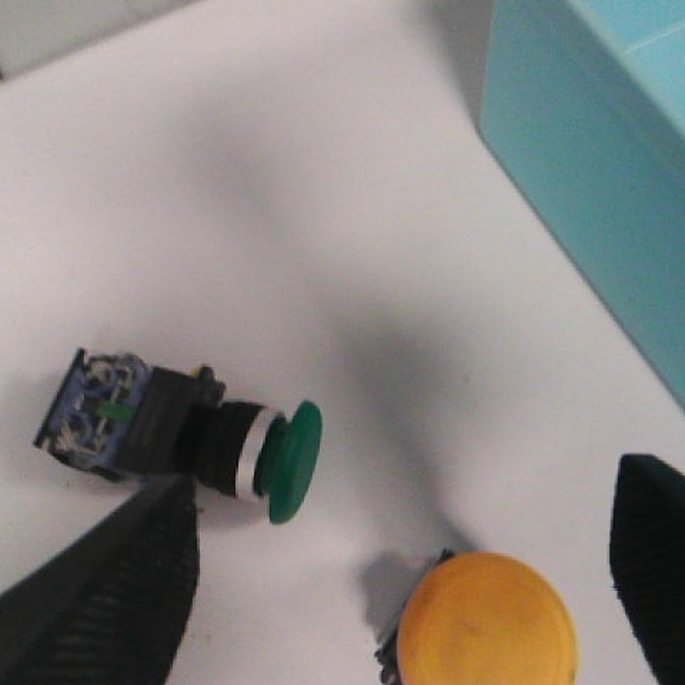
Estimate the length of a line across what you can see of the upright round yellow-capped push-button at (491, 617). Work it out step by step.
Real span: about 3.8 cm
Edge pixels: (398, 617), (571, 617)
Span in the image = 571 - 398 = 173 px
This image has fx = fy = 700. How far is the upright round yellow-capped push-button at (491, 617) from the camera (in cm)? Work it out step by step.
Distance = focal length * real span / span in the image = 700 * 3.8 / 173 = 15.4 cm
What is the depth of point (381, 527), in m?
0.233
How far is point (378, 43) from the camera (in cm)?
30.7
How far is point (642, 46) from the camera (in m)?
0.313
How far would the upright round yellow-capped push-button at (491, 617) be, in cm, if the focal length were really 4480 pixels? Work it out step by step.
Distance = focal length * real span / span in the image = 4480 * 3.8 / 173 = 98.4 cm
